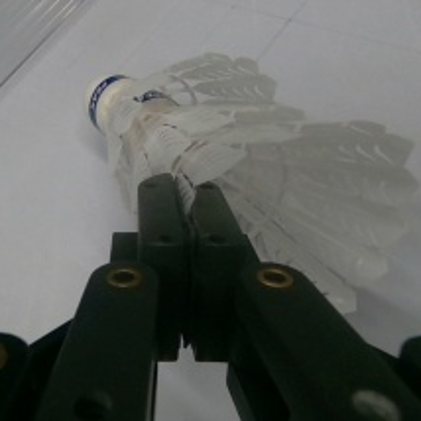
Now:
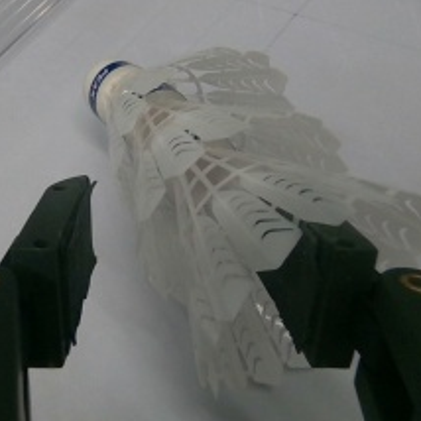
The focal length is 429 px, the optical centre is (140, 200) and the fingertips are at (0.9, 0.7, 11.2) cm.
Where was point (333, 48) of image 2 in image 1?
[325, 51]
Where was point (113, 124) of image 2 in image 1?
[112, 132]
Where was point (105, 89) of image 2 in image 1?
[104, 100]
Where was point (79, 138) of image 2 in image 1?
[82, 149]
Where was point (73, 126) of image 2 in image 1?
[77, 138]
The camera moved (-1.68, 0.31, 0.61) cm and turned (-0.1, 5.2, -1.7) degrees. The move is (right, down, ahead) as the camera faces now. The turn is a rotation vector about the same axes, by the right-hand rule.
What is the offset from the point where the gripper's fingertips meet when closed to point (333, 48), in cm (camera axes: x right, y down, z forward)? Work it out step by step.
In image 1: (325, 51)
Lens distortion: small
With the camera's turn undone = (325, 51) rotated by (0.1, -5.2, 1.7) degrees = (285, 60)
Parallax in x = 285 - 333 = -48 px
Pixels from centre = 285 - 140 = 145 px
Depth = (focal length * move right - pixels from centre * move ahead) / parallax = (429 * (-1.68) - 145 * 0.61) / (-48) = (-720.72 - 88.45) / (-48) = -809.17 / (-48) = 16.9 cm
Right of the camera = (x - centre x) * depth / focal length = (333 - 140) * 16.9 / 429 = 7.6 cm
Down from the camera = (y - centre y) * depth / focal length = (48 - 200) * 16.9 / 429 = -6.0 cm
Offset = (right, down, depth) - fingertips = (7.6, -6.0, 16.9) - (0.9, 0.7, 11.2) = (6.7, -6.7, 5.7) cm
Between the fingers? no
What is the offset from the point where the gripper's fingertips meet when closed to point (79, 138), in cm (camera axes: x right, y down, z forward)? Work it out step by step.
In image 1: (82, 149)
Lens distortion: small
With the camera's turn undone = (82, 149) rotated by (0.1, -5.2, 1.7) degrees = (43, 145)
Parallax in x = 43 - 79 = -36 px
Pixels from centre = 43 - 140 = -97 px
Depth = (focal length * move right - pixels from centre * move ahead) / parallax = (429 * (-1.68) - (-97) * 0.61) / (-36) = (-720.72 - (-59.17)) / (-36) = -661.55 / (-36) = 18.4 cm
Right of the camera = (x - centre x) * depth / focal length = (79 - 140) * 18.4 / 429 = -2.6 cm
Down from the camera = (y - centre y) * depth / focal length = (138 - 200) * 18.4 / 429 = -2.7 cm
Offset = (right, down, depth) - fingertips = (-2.6, -2.7, 18.4) - (0.9, 0.7, 11.2) = (-3.5, -3.4, 7.2) cm
Between the fingers? no
